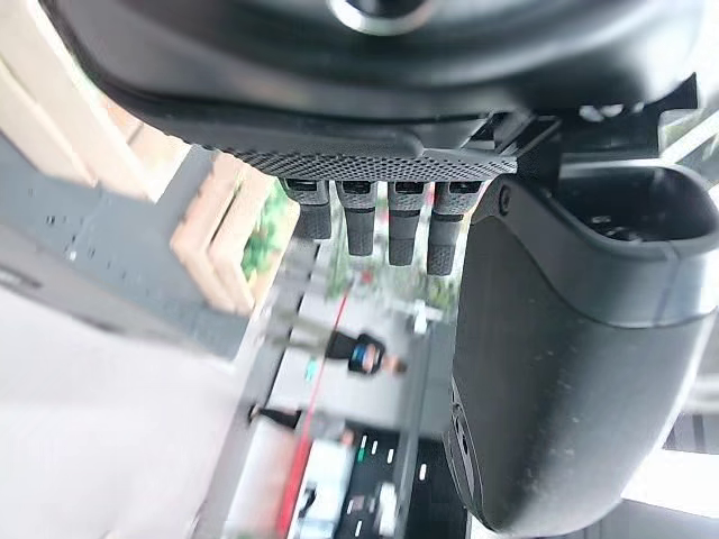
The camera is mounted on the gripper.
Would point 10,137 be more than 600 millimetres from the camera in this shot? Reply YES or NO.
Answer:
NO
Give me the range from the camera to point 38,180. Report lengths in mm. A rough figure will do.
Answer:
378
Please report the distance between the lens and point 546,439. Report lengths in mm. A rough figure will do.
Answer:
66
Which of point 515,467 or point 91,235 is the shorter distance from the camera?
Answer:
point 515,467
Compare point 153,308 with point 306,118: which one is closer to the camera?
Answer:
point 306,118
Q: distance between point 306,118 and point 515,467 in mm? A rough figure will do.
Answer:
80
